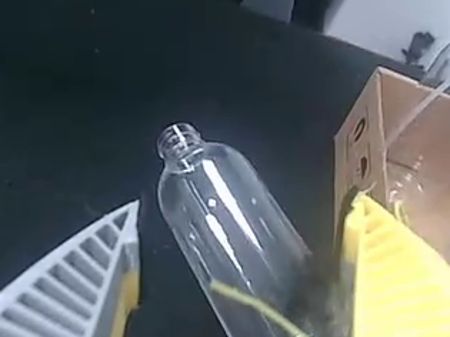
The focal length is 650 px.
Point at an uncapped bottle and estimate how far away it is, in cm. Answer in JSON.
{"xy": [236, 266], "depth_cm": 22.8}
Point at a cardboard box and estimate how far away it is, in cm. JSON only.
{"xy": [363, 160], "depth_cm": 30.0}
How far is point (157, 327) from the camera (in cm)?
23.9
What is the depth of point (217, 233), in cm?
23.7
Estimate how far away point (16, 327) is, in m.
0.09
